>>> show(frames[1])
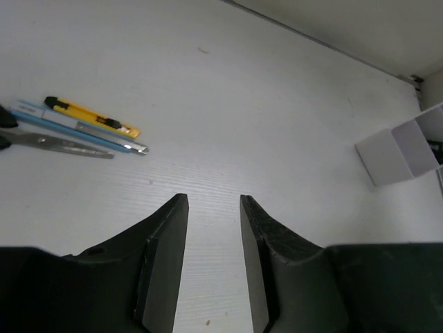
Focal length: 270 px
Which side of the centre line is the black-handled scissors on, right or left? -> left
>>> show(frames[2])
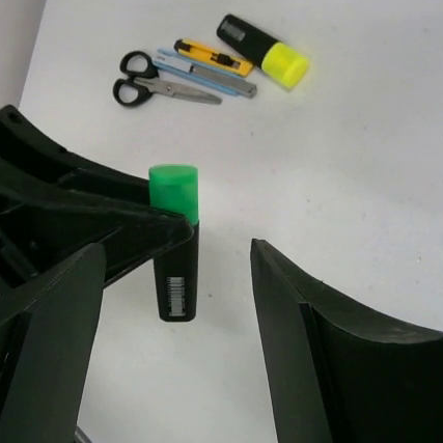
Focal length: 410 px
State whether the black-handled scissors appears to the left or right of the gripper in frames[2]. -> left
